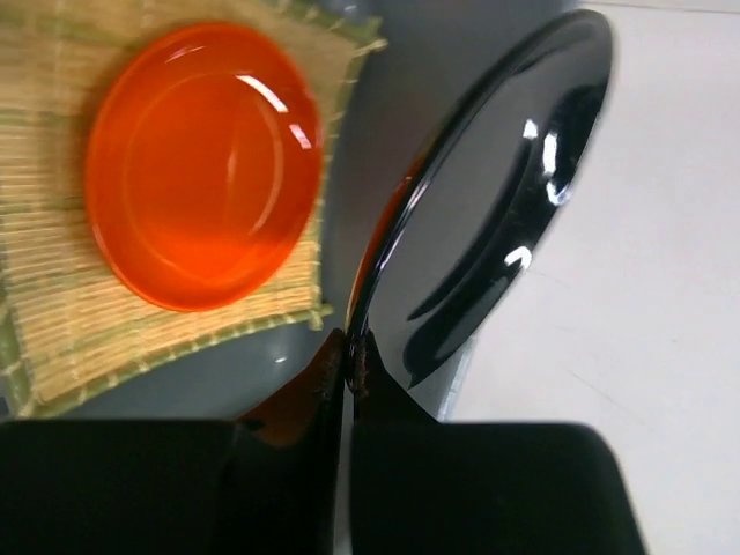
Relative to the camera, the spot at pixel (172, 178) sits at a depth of 22.7 centimeters.
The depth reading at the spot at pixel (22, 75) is 16.2 centimeters.
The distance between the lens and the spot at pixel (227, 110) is 23.7 centimeters.
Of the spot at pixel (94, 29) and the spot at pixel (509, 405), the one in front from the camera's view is the spot at pixel (94, 29).
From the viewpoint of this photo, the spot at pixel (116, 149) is 19.5 centimeters away.
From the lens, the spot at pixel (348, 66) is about 29.2 centimeters away.
